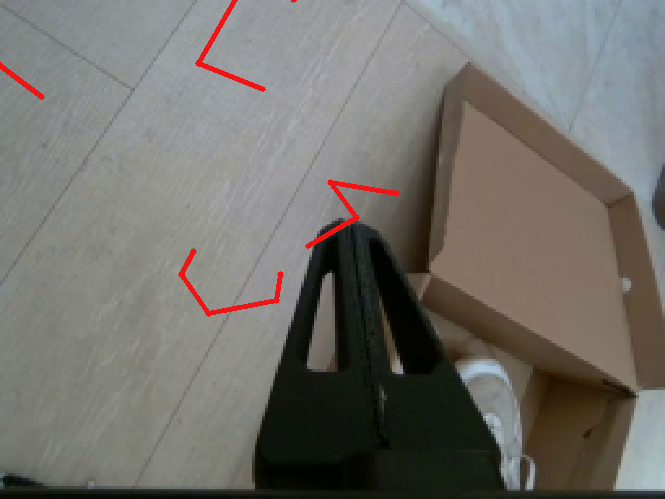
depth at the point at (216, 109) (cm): 47.7
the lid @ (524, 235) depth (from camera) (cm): 51.9
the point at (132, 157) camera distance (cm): 44.1
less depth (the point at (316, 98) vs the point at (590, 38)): point at (316, 98)
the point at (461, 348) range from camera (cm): 56.8
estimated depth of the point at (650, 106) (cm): 76.8
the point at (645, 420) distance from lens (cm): 71.6
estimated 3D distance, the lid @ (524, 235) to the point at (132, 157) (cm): 43.1
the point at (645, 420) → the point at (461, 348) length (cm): 38.7
